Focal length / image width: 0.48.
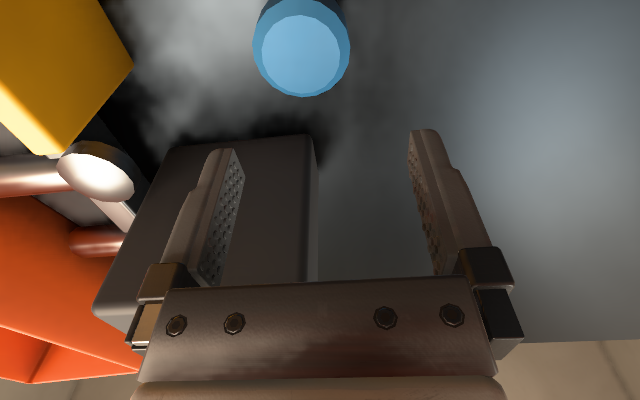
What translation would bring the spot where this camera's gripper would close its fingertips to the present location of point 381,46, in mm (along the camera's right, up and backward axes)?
(38, 79, -71)

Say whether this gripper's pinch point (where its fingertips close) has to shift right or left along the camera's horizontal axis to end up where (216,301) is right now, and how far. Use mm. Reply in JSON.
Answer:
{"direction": "left", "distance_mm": 24}

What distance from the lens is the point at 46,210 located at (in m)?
0.252

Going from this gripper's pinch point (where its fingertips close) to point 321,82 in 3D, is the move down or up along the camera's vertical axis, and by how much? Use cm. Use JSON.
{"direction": "up", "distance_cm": 5.2}

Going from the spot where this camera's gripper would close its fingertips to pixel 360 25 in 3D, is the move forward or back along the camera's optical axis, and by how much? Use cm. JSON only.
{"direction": "forward", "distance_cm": 6.2}

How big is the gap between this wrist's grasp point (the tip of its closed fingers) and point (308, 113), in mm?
118

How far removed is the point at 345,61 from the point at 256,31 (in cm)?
5.2

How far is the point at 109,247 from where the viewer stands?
0.852 ft

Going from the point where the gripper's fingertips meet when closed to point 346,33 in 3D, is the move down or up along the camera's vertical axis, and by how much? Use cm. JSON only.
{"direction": "up", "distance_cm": 7.3}

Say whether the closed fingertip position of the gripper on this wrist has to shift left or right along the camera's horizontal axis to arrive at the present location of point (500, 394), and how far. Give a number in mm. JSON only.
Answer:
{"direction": "right", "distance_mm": 29}

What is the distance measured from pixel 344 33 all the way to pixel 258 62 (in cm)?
5.1

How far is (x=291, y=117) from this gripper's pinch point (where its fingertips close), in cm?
12.2

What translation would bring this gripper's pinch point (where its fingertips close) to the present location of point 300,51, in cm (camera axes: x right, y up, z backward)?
(-1.2, 6.4, -4.6)

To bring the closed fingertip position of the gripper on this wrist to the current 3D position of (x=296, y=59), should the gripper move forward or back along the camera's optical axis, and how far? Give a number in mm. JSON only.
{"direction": "forward", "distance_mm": 49}

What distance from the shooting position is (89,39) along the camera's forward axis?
172mm

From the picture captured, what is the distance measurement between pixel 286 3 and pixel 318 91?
0.164 feet

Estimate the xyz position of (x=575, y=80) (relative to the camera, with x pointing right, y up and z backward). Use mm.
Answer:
(175, 82, -217)

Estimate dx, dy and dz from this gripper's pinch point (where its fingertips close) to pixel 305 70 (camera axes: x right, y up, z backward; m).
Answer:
(-0.009, 0.056, -0.054)

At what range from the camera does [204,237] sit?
0.097 meters

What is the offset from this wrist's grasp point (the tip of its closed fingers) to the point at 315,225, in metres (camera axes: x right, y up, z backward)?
(-0.004, -0.036, -0.095)
